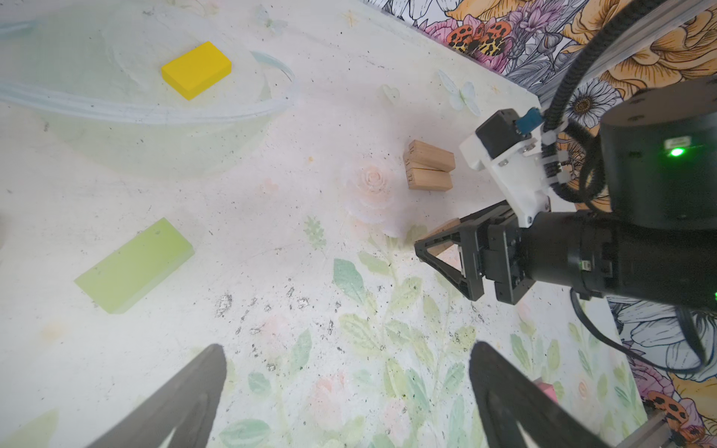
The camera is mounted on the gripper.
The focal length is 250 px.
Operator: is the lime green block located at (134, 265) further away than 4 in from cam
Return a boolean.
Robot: True
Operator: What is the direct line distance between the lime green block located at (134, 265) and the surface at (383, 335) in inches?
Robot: Somewhere around 9.1 in.
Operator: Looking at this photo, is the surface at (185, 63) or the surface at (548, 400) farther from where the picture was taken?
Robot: My answer is the surface at (185, 63).
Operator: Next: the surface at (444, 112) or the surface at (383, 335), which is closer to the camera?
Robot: The surface at (383, 335), I think.
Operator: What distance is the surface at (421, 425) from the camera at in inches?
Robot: Roughly 10.5 in from the viewpoint.
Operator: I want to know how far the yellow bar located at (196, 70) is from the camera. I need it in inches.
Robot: Estimated at 9.9 in.
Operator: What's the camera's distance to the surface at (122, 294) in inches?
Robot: Its depth is about 6.6 in.
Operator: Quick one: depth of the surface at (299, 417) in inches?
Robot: It's roughly 8.6 in from the lens.
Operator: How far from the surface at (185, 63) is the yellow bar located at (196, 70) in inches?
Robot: Close to 0.4 in.
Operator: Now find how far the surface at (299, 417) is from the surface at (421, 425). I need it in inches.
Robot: That's roughly 5.4 in.
